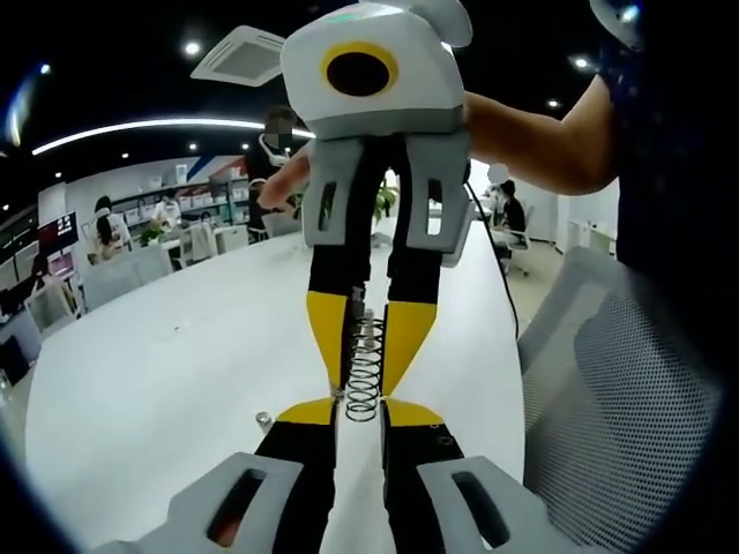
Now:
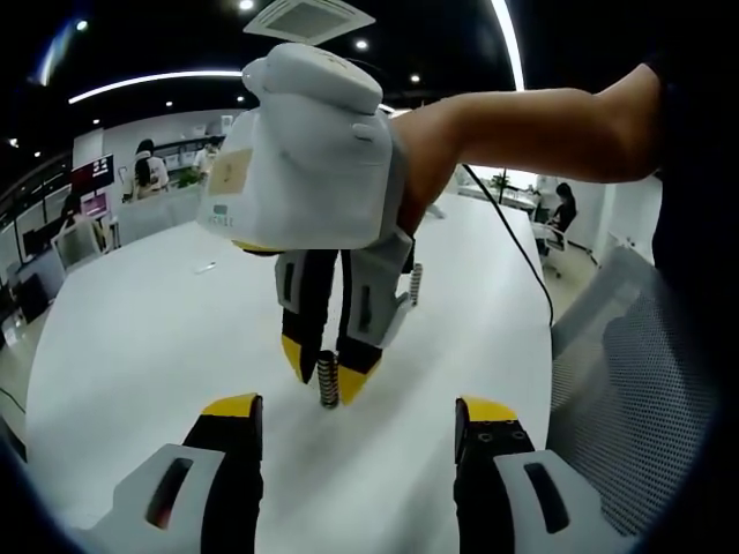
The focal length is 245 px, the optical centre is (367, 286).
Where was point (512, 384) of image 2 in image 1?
[481, 411]
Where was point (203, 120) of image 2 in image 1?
[159, 171]
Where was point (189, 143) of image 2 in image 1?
[147, 196]
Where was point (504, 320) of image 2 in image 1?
[466, 345]
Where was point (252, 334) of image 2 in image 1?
[222, 399]
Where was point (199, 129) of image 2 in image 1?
[155, 181]
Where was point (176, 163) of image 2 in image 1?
[136, 217]
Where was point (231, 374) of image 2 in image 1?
[209, 440]
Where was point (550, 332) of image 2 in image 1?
[516, 347]
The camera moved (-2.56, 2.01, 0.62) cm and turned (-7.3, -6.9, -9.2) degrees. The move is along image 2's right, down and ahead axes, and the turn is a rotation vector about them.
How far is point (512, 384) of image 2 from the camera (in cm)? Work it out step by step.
In image 1: (481, 411)
Lens distortion: too large to triangulate
Depth ≈ 20.4 cm
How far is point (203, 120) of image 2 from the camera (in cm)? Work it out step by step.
In image 1: (159, 171)
Lens distortion: too large to triangulate
Depth ≈ 297.0 cm
